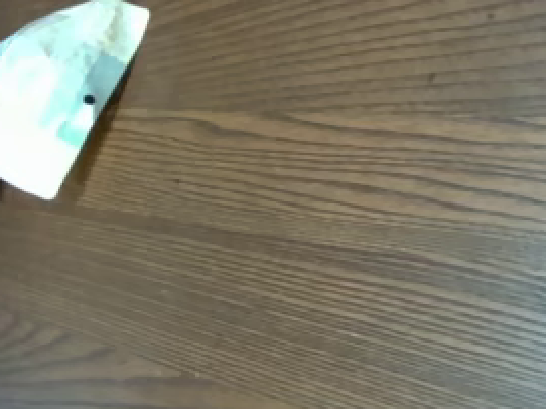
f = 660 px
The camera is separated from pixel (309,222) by 36.7 cm.
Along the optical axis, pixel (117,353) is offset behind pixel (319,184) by 7.7 cm.
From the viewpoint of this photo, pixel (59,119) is 47.8 cm away.
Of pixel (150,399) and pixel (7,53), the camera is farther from pixel (7,53).
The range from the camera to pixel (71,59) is 47.7 cm.
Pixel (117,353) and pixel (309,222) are 17.1 cm apart.
